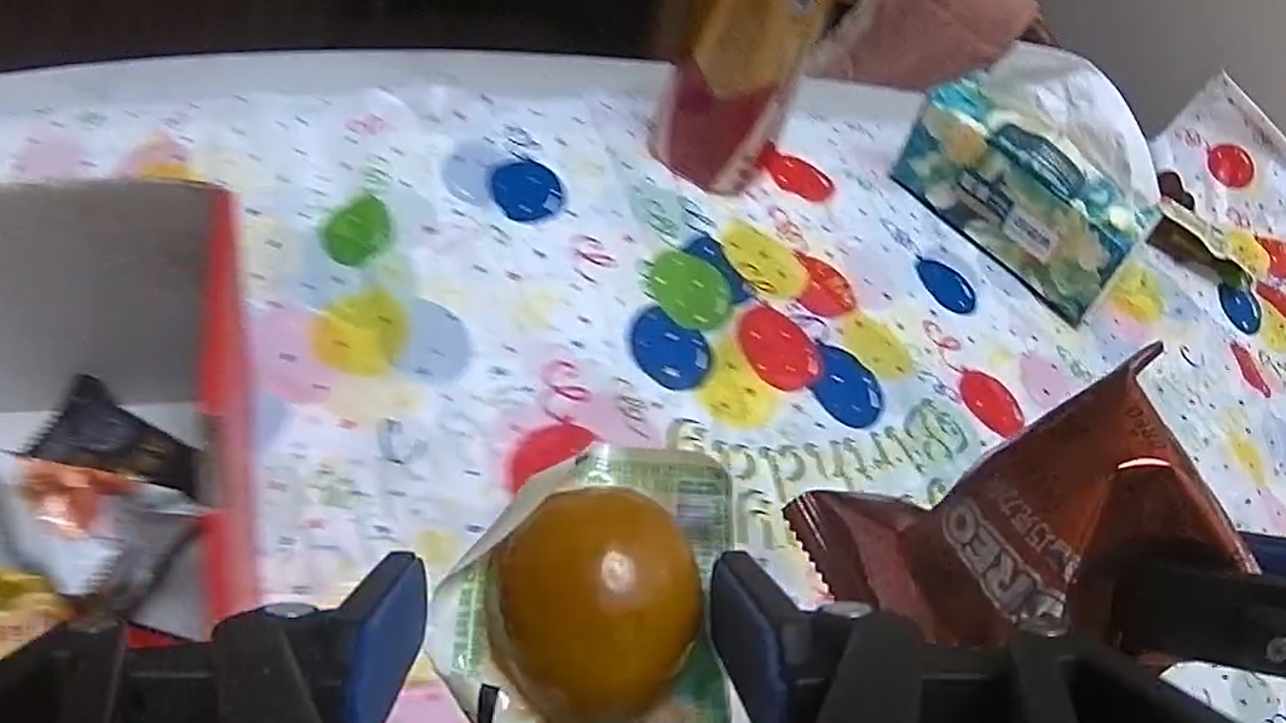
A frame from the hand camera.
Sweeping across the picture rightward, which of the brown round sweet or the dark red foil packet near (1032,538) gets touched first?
the brown round sweet
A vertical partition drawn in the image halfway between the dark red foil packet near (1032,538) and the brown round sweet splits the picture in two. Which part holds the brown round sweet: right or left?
left
